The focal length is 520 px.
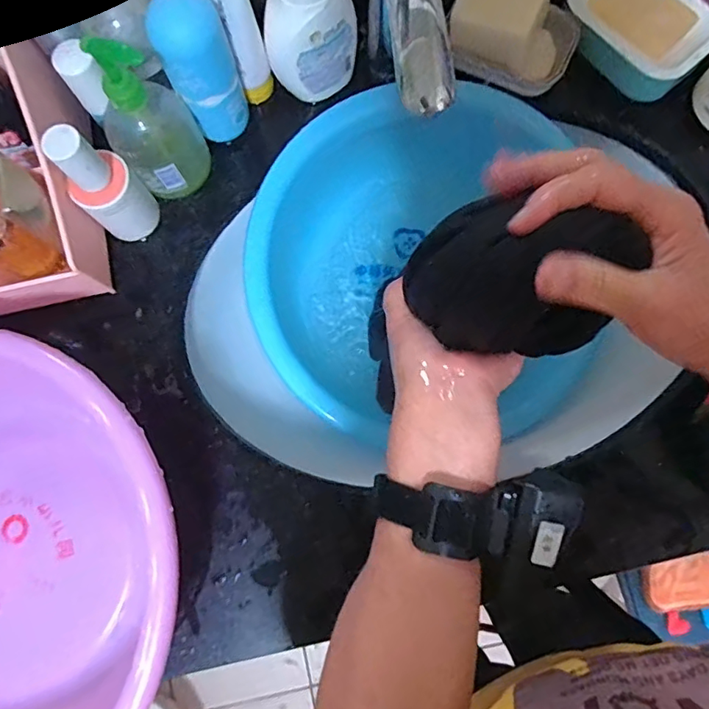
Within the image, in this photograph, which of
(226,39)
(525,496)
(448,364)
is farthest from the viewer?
(226,39)

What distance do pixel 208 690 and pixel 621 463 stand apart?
1119 mm

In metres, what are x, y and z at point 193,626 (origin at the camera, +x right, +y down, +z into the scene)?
(-0.128, 0.217, 0.417)

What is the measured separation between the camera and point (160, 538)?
33.1cm

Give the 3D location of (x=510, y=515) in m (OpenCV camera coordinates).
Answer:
(0.083, 0.085, 0.277)

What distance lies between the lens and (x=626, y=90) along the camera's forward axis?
48.3 centimetres

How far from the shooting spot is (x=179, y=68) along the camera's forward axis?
0.398 metres

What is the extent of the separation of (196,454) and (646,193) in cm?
36.1

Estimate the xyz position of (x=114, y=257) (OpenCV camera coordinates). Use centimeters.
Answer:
(-21.7, -8.8, 47.3)

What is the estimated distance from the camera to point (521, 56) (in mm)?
448

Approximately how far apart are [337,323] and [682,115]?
37.7cm

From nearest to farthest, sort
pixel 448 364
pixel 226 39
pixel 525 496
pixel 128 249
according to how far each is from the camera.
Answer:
pixel 525 496
pixel 448 364
pixel 226 39
pixel 128 249

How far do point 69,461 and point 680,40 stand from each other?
0.650 m

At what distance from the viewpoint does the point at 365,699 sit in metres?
0.246

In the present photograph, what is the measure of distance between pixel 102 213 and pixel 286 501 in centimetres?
27.8

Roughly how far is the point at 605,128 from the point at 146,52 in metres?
0.409

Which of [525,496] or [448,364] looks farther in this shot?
[448,364]

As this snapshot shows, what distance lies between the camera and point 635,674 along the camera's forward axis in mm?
228

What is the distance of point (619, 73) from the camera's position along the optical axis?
47.6cm

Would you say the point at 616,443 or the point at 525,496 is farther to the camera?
the point at 616,443

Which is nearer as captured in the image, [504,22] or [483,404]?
[483,404]

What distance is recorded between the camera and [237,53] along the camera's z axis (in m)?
0.440

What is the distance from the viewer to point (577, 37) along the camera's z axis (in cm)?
47.8
